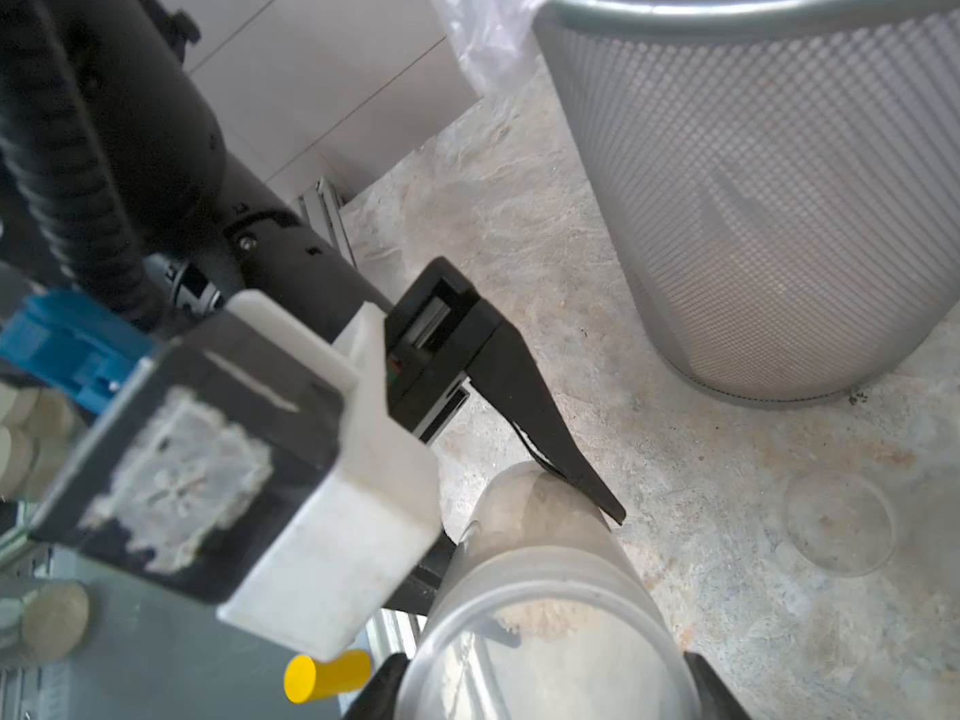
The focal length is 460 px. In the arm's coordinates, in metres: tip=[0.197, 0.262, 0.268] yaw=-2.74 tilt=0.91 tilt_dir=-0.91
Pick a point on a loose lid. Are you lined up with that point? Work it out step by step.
Loose lid: at (838, 521)
Spot straight below the gripper: (538, 675)
Offset right in the image ≈ 0.127 m
Offset up in the image ≈ 0.070 m
Image right, in the arm's axes = (cos(yaw), sin(yaw)) = (cos(-2.74), sin(-2.74)) = (-0.920, -0.391)
Image up, in the arm's axes = (-sin(yaw), cos(yaw)) = (0.391, -0.920)
Move = offset right × image right + offset up × image up = 0.127 × (-0.920, -0.391) + 0.070 × (0.391, -0.920) = (-0.089, -0.114) m
Goal = tip + move = (0.197, 0.262) + (-0.089, -0.114) = (0.108, 0.148) m
Length of the move = √((-0.089)² + (-0.114)²) = 0.145 m
Lined up (within 0.02 m)? 0.145 ≥ 0.02, so no
